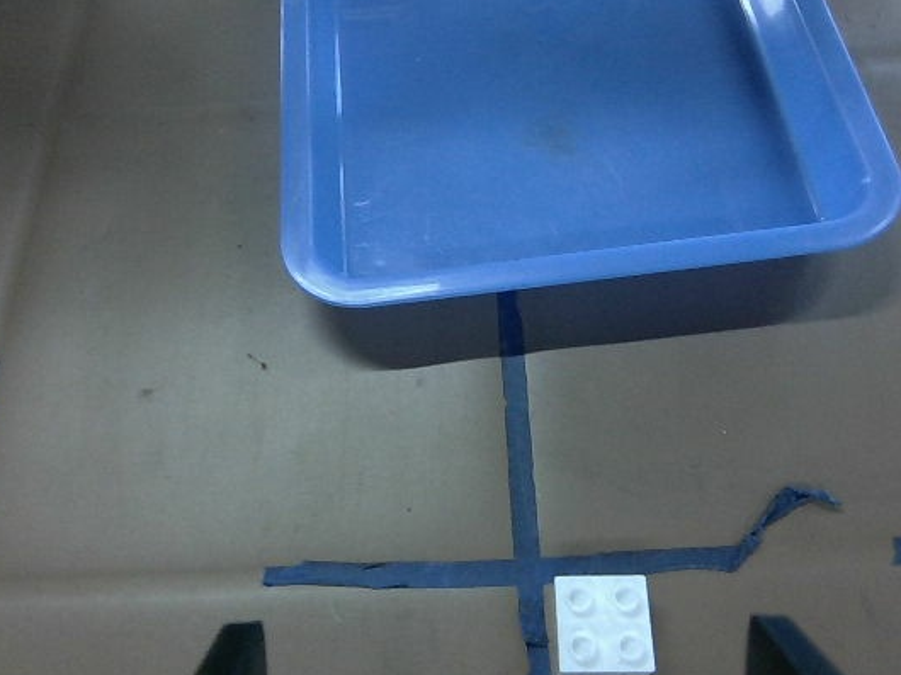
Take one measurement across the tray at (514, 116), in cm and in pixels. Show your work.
Physical size ≈ 26.4 cm
Edges: (283, 125), (879, 125)
Apparent size = 879 − 283 = 596 px
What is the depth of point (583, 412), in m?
0.325
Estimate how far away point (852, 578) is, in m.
0.287
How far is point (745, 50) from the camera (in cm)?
40.5
